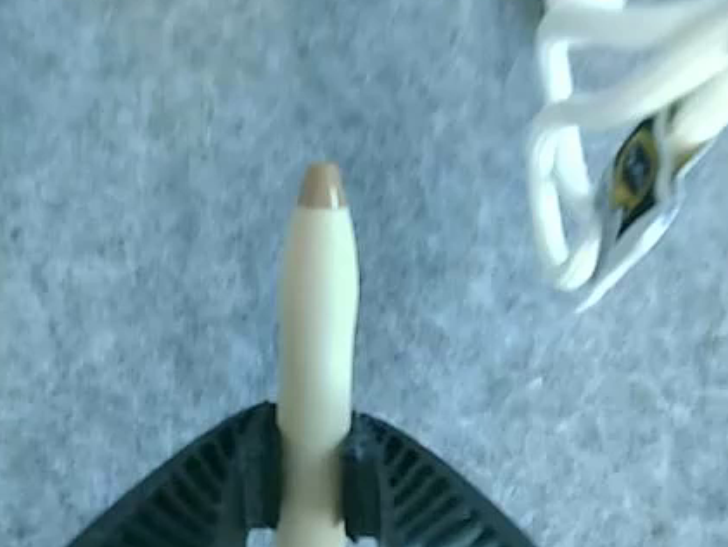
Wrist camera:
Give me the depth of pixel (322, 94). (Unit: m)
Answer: ~0.202 meters
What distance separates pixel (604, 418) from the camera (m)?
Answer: ~0.207 meters
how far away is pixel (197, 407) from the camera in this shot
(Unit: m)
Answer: ~0.178 meters
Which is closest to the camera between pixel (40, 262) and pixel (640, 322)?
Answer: Pixel (40, 262)
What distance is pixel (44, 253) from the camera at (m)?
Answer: ~0.175 meters
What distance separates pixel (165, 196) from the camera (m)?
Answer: ~0.185 meters
